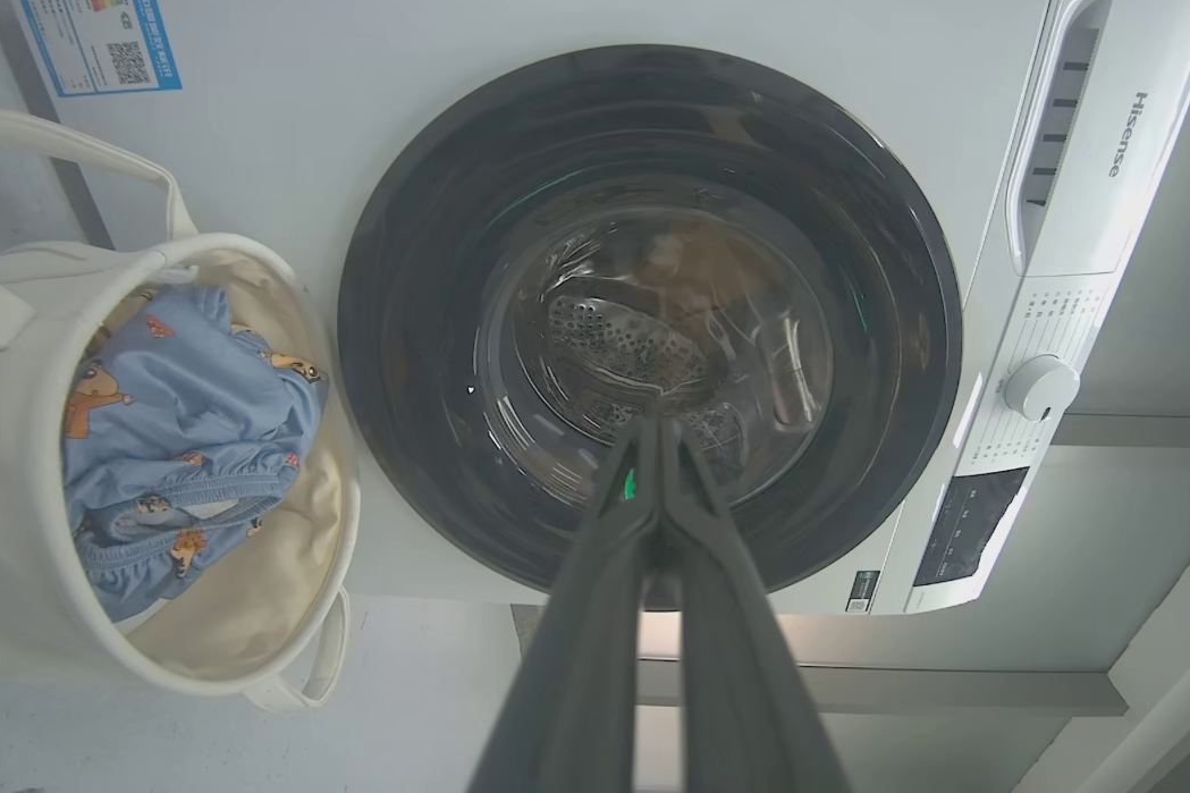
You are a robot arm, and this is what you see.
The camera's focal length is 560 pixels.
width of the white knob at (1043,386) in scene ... 5.0cm
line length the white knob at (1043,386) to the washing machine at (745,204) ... 28.8cm
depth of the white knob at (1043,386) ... 45.7cm
